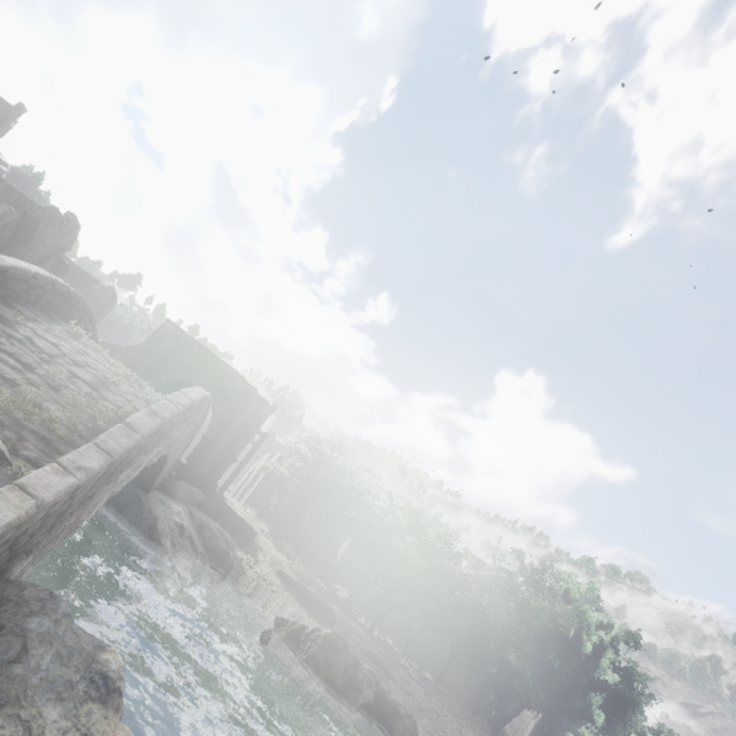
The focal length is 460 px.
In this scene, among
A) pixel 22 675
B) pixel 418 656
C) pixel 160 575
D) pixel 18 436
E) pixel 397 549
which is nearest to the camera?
pixel 22 675

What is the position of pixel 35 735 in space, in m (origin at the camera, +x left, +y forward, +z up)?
(2.39, 3.06, -2.65)

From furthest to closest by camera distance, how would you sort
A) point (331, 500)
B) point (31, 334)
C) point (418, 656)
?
point (418, 656), point (331, 500), point (31, 334)

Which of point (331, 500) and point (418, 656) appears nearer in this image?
point (331, 500)

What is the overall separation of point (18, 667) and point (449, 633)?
1501 inches

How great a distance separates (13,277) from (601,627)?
117ft

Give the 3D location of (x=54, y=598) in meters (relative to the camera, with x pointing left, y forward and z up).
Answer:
(3.07, 4.23, -2.26)

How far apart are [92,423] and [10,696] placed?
408 cm

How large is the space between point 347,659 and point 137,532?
7446 mm

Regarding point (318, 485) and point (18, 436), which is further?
point (318, 485)

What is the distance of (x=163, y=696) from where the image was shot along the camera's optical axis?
28.1 feet

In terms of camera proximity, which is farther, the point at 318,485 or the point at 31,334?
the point at 318,485

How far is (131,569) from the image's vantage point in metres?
12.3

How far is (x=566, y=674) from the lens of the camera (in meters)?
30.3

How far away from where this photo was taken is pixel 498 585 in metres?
34.0

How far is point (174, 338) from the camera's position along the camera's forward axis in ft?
79.5

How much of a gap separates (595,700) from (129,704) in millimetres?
28977

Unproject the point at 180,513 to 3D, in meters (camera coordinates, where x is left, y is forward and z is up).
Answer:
(6.48, 15.33, -5.03)

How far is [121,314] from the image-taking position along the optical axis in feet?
211

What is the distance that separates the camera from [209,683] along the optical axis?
11103 mm

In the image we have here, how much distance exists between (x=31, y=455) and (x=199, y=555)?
12.3 m

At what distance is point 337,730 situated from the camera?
1324 cm

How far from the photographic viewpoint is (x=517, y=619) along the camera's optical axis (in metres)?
33.6
